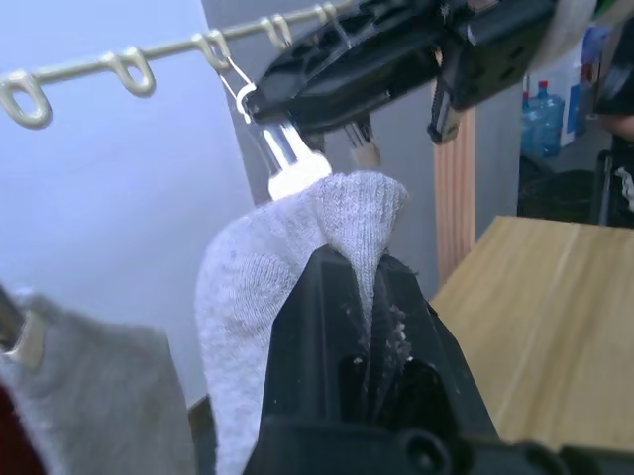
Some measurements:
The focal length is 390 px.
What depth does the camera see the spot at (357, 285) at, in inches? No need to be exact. 3
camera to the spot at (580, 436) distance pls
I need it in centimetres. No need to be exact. 26
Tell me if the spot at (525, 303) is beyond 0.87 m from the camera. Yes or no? No.
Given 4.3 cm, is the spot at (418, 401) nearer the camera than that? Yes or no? No.
